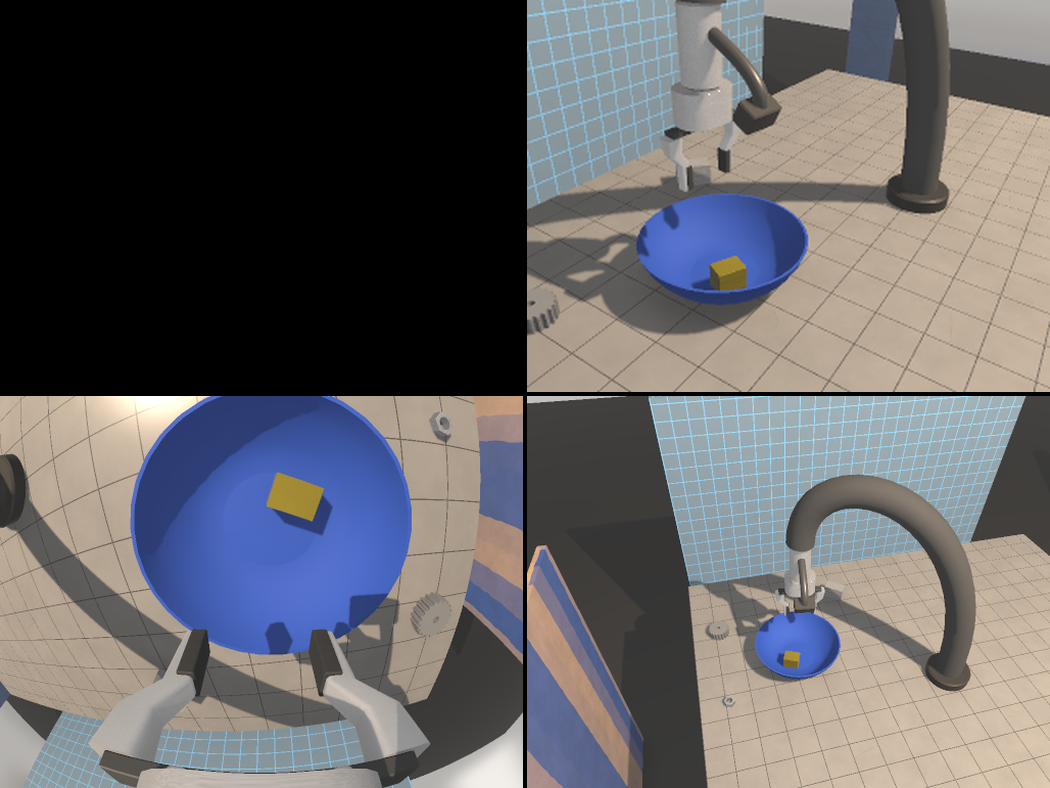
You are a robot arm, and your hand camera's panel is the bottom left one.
Operator: Which is the far one, the gear at pixel [431, 614] or the block at pixel [294, 496]?
Robot: That's the gear.
Operator: Can you measure the point at [445, 584] to the block at pixel [294, 496]? I need it in centimetres.
Robot: approx 19.6 centimetres
Operator: What depth does the camera see the bowl at pixel [259, 549] at? I need it in centimetres.
Robot: It's 19.2 centimetres away.
Operator: Please identify which of the point at [389, 787] and the nut at pixel [444, 421] is nearest the camera.
Robot: Looks like the nut at pixel [444, 421].
Operator: What's the depth of the point at [396, 604] in this frame? I need it in centimetres.
Robot: 21.9 centimetres from the camera.
Operator: Which sits closer to the camera, the point at [216, 594] or the point at [258, 740], in this frame?
Robot: It's the point at [216, 594].
